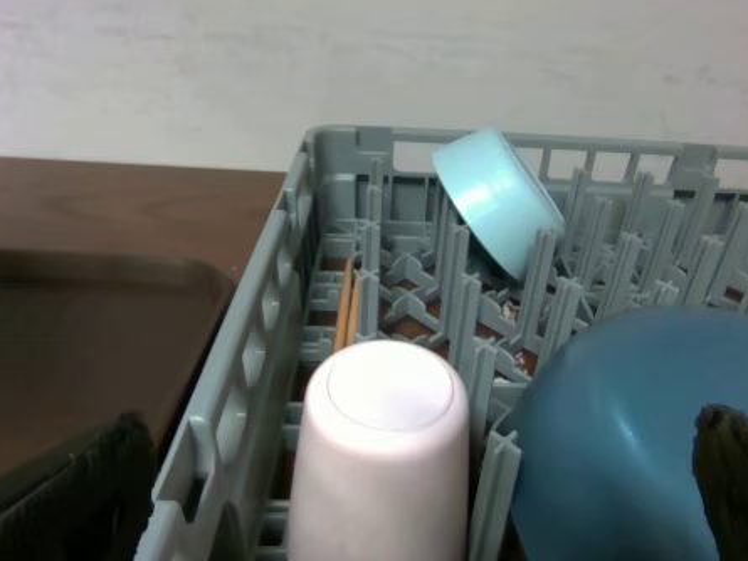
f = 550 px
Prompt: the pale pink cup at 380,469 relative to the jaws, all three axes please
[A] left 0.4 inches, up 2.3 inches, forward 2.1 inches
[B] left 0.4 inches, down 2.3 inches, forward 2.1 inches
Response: B

